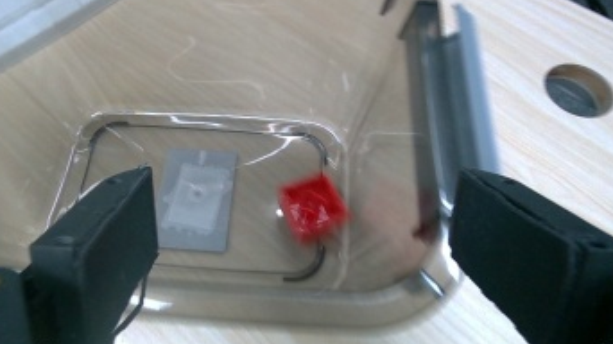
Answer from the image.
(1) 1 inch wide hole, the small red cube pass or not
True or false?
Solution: false
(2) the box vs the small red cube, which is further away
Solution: the small red cube
